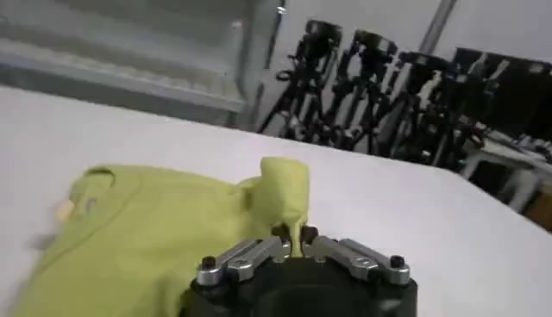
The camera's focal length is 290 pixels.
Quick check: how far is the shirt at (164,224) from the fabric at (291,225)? 0.110m.
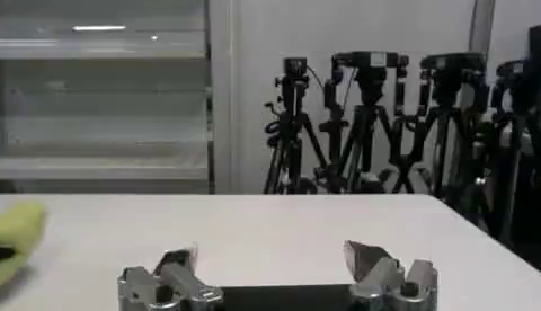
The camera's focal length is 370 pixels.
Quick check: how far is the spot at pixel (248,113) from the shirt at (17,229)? 1.355m.
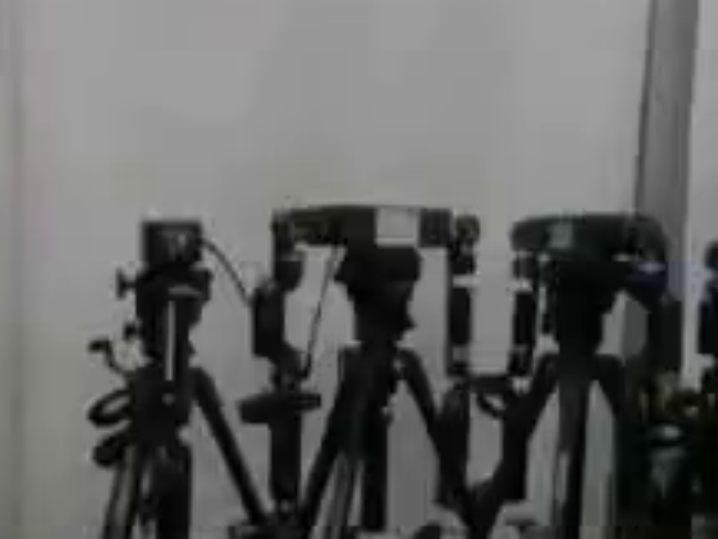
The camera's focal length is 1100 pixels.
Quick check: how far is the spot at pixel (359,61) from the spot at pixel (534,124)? 0.313m.
